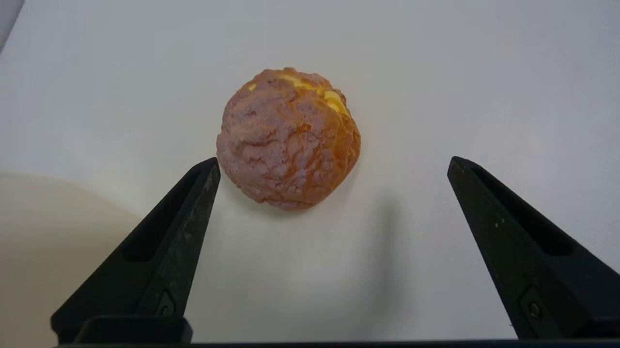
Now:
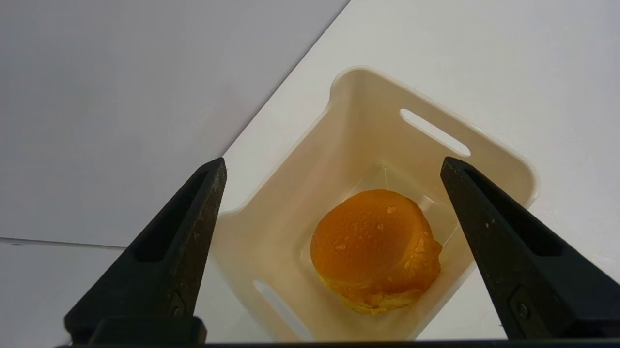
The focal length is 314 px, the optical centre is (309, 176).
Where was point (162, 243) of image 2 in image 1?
on the gripper
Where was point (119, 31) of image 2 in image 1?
out of view
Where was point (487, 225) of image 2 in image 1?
on the gripper
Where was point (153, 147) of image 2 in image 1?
out of view
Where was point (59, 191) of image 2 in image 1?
out of view
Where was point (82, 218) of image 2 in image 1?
out of view
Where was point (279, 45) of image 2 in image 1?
out of view
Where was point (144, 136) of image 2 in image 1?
out of view
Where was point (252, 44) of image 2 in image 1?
out of view
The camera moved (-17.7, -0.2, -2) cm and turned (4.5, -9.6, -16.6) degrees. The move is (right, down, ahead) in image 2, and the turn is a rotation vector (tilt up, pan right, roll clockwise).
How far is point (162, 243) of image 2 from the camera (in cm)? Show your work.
Match in image 1: it moves with the camera, so can't triangulate
Depth ≈ 8.3 cm
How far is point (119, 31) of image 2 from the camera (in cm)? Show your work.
Match in image 1: out of view, so can't triangulate
Depth ≈ 18.8 cm
